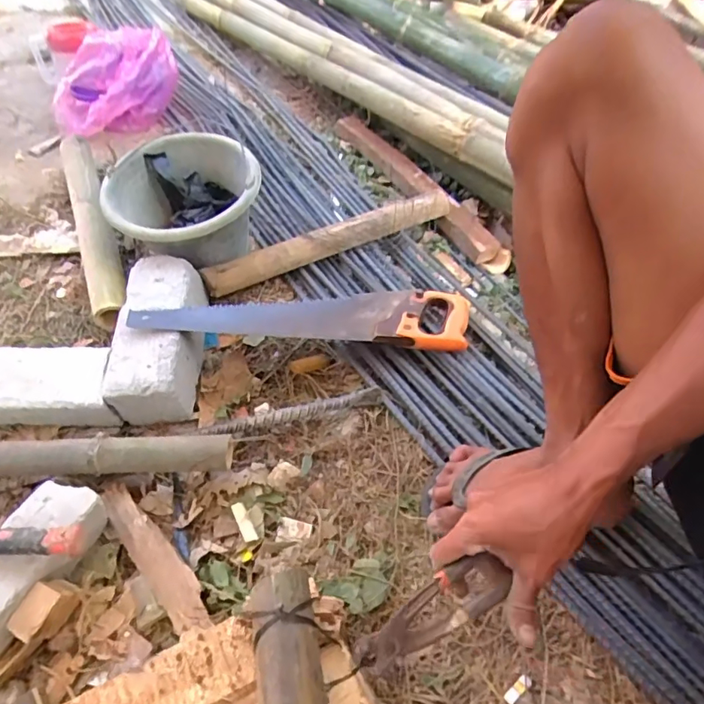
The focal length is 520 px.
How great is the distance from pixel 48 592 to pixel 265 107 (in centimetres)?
123.9

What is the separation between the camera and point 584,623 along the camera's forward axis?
1.885 ft

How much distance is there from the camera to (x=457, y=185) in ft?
3.790

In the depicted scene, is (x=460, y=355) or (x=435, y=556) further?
(x=460, y=355)

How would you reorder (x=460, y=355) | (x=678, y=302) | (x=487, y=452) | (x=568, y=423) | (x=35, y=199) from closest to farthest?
(x=678, y=302), (x=568, y=423), (x=487, y=452), (x=460, y=355), (x=35, y=199)

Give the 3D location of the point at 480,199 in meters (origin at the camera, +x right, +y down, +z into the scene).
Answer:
(0.278, -0.328, 1.111)

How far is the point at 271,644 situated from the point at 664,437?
321 mm

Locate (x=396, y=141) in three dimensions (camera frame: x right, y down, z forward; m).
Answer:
(0.109, -0.512, 1.254)

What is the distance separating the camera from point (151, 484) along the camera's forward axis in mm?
700

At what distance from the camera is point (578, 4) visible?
61.76 inches

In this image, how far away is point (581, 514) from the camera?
1.300ft

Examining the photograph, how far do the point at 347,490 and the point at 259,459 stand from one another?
0.451 ft

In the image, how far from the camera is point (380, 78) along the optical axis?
1.213 meters

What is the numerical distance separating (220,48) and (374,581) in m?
1.688

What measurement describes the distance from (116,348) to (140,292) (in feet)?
0.347

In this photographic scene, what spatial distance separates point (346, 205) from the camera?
1.089 metres

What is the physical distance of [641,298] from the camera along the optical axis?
0.465m

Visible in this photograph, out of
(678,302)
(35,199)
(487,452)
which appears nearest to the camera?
(678,302)

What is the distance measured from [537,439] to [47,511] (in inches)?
24.18

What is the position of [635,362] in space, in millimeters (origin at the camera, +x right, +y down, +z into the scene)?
(274, 11, 497)

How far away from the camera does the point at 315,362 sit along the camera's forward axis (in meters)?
0.845

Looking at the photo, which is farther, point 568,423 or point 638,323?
point 568,423

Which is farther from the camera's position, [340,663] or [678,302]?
[678,302]
